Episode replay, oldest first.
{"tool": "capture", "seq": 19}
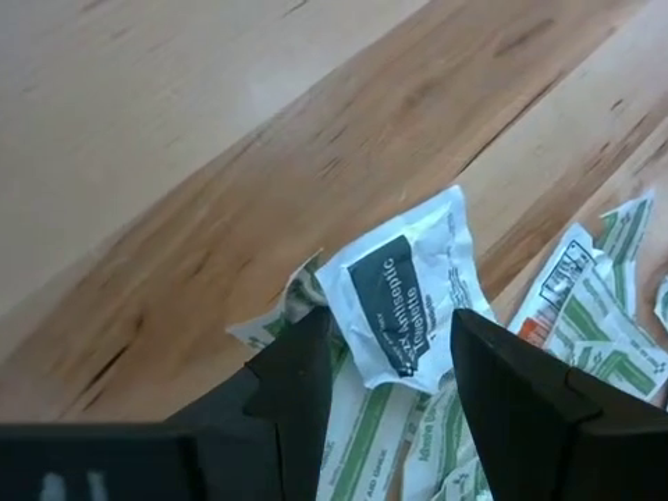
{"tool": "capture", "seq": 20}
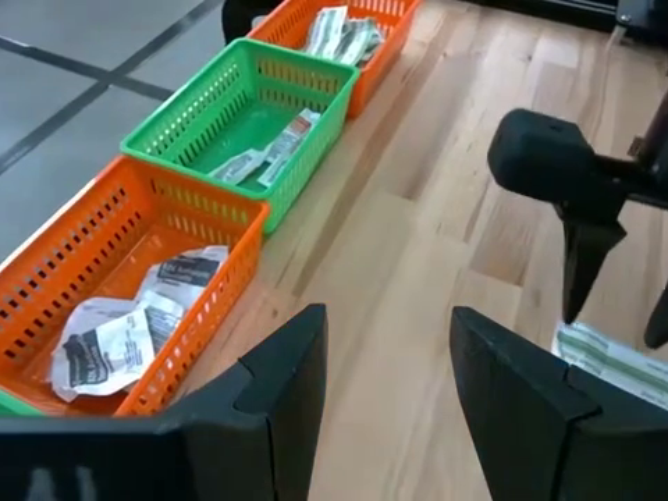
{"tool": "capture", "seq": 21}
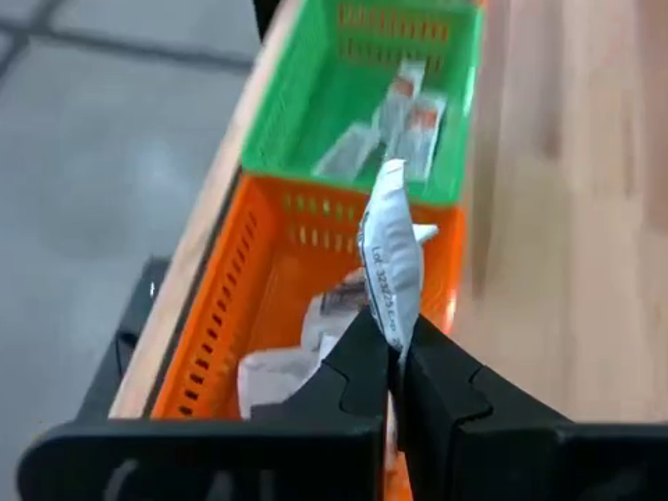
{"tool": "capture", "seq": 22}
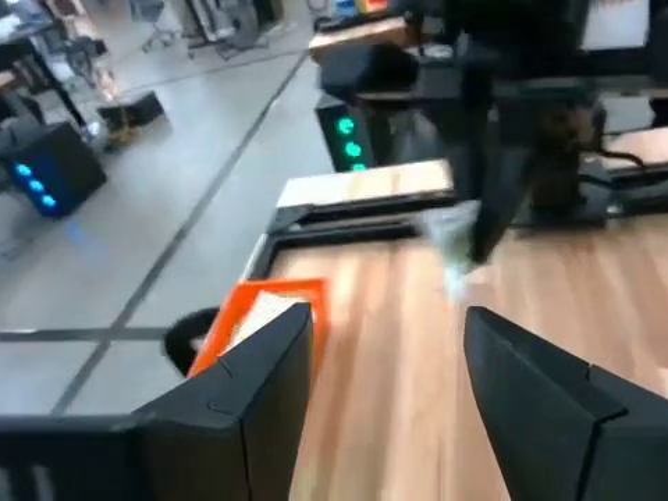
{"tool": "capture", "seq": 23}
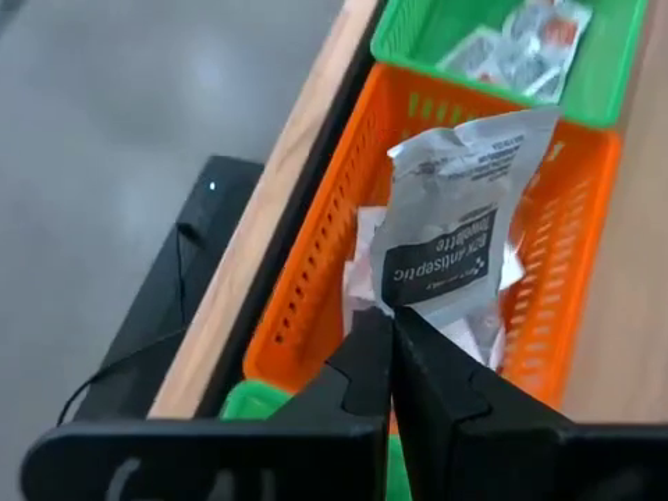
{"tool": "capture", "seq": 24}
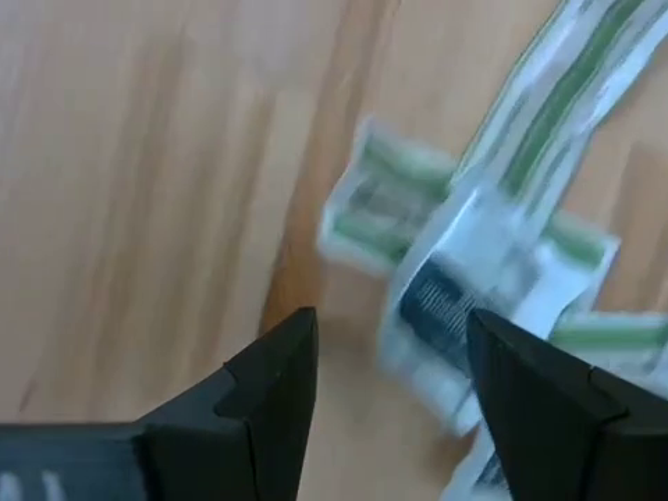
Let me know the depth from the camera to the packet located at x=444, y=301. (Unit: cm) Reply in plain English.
Approximately 11.2 cm.
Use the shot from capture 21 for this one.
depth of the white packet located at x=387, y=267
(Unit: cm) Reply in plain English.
Estimated at 8.4 cm.
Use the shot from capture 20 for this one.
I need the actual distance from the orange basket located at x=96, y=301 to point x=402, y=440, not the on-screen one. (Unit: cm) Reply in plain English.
20.4 cm
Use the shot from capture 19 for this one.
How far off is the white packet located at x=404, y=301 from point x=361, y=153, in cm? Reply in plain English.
My estimate is 4.1 cm.
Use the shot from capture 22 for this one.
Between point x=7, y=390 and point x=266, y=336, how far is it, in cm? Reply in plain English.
I get 231.9 cm.
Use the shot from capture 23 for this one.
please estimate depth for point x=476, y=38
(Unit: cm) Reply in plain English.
Point x=476, y=38 sits about 25.8 cm away.
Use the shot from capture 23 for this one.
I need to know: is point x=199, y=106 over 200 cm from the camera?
no
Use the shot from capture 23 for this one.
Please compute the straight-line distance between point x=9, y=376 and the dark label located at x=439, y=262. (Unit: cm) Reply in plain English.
Best guess: 127.6 cm.
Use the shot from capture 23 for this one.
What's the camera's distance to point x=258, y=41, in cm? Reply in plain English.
Somewhere near 130.5 cm.
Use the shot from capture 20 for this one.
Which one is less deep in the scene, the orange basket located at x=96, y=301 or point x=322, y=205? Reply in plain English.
It looks like the orange basket located at x=96, y=301 is nearer.
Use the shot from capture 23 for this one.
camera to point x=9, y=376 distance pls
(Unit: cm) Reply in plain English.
That's 107.3 cm.
